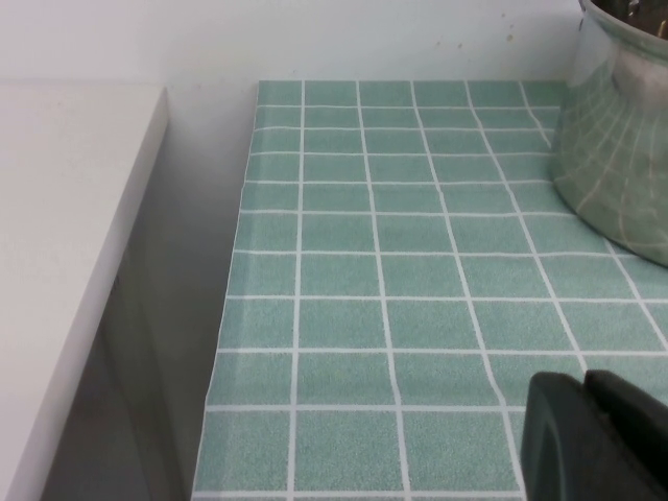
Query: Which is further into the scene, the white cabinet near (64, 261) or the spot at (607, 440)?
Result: the white cabinet near (64, 261)
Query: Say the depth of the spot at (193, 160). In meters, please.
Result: ~0.627 meters
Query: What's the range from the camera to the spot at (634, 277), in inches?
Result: ~14.8 inches
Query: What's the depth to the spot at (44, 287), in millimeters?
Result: ~366 millimeters
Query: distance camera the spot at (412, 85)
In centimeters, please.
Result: ~58.0 centimeters
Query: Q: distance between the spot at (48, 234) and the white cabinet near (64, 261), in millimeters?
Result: ~32 millimeters
